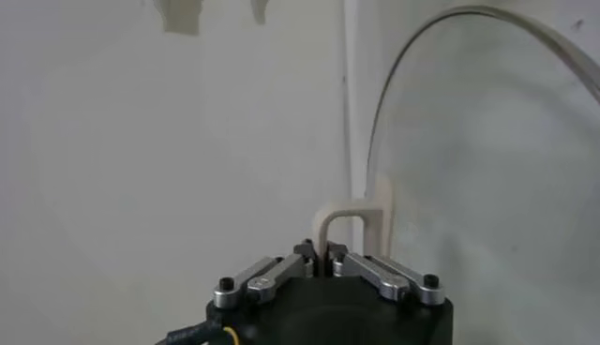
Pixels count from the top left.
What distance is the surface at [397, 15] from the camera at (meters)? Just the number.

0.290

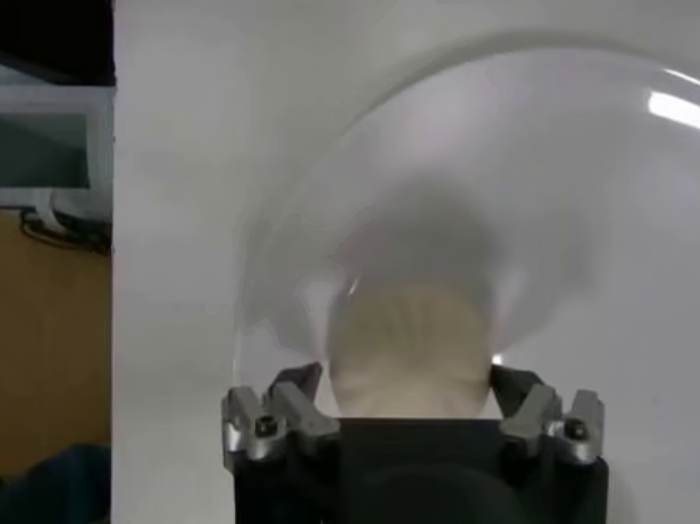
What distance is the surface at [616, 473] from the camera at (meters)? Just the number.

0.236

